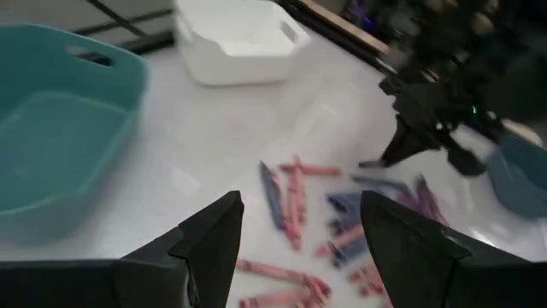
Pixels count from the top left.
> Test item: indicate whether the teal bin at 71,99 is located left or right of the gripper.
left
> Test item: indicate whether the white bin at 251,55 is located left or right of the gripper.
left
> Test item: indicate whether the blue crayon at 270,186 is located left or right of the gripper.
left
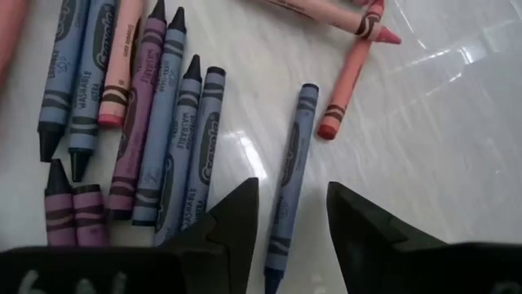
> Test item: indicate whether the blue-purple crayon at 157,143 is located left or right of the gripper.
left
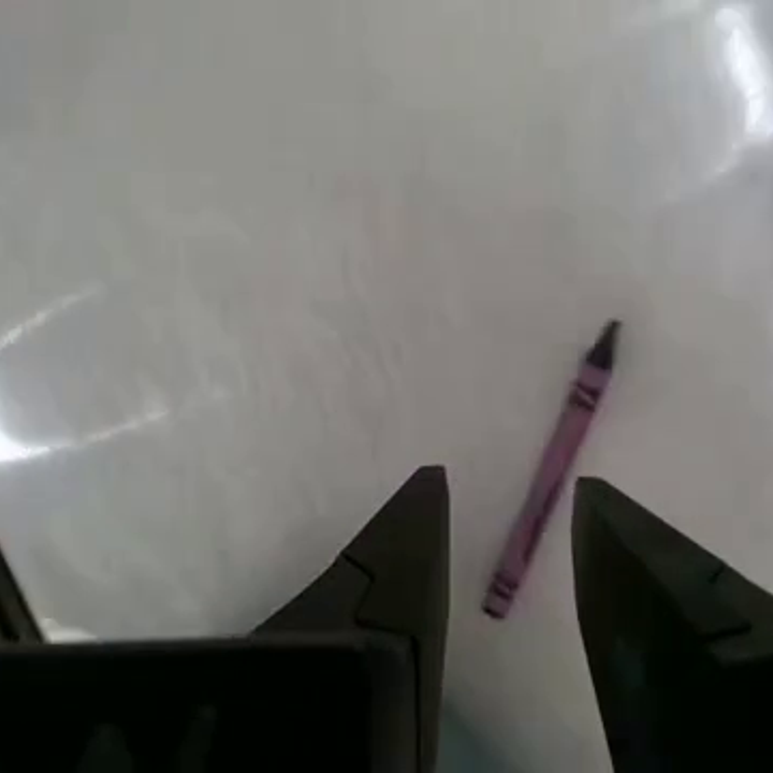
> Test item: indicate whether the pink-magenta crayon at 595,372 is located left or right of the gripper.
right
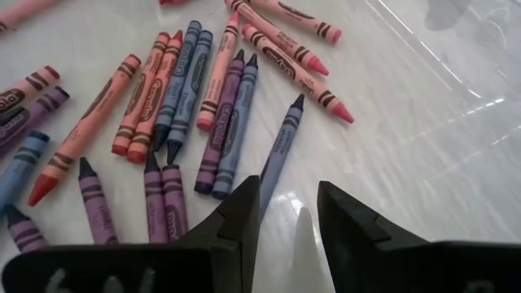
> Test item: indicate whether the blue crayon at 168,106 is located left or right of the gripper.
left
